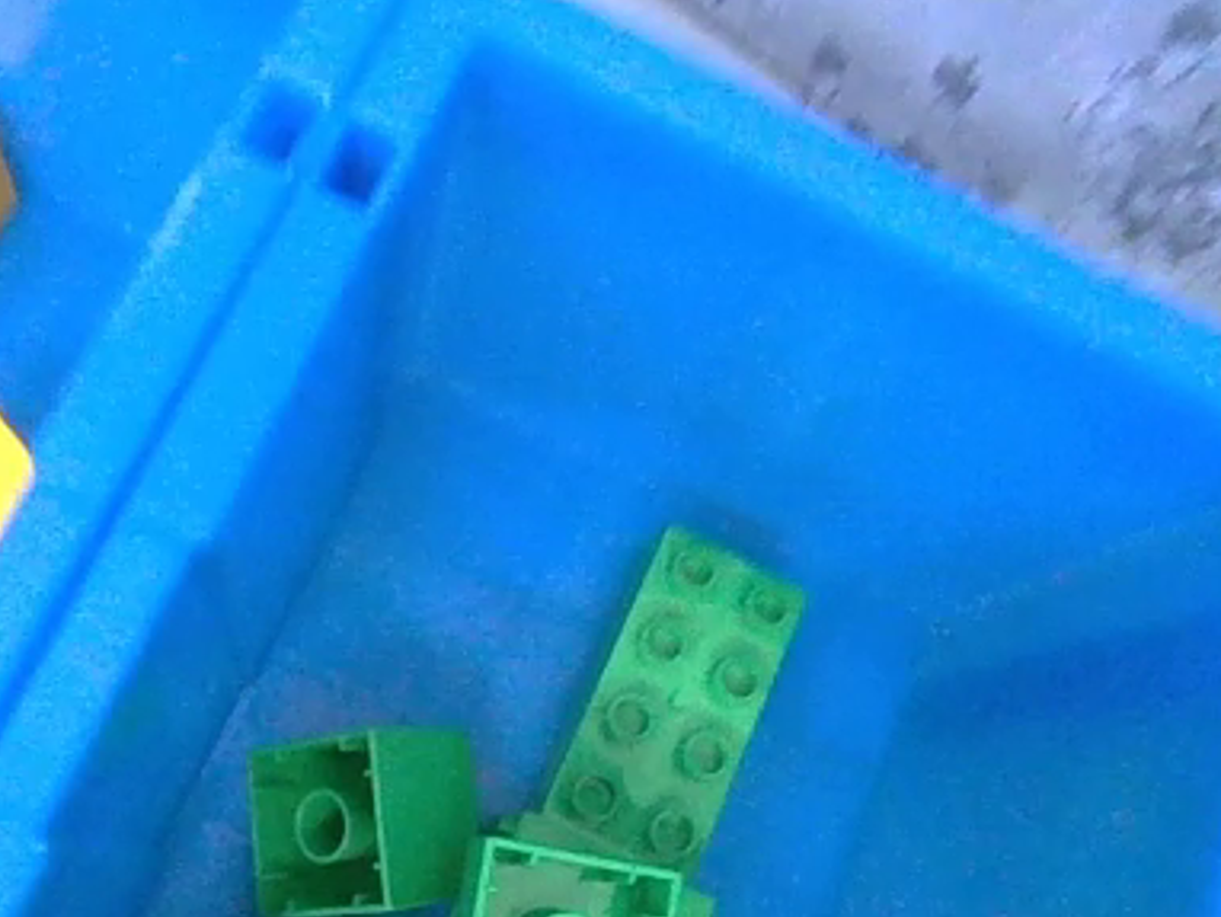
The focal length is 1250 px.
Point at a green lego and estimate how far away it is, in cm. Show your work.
Pixel: (362, 816)
Edge pixels: (252, 829), (475, 814)
Size in pixels = sqrt((475 - 252)^2 + (829 - 814)^2) = 224 px
Real size: about 4.1 cm
Distance from the camera = focal length * real size / size in pixels = 1250 * 4.1 / 224 = 22.9 cm
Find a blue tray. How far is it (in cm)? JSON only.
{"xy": [576, 301], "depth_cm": 20.9}
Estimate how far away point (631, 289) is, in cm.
19.8
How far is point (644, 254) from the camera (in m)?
0.19
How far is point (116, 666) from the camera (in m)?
0.14
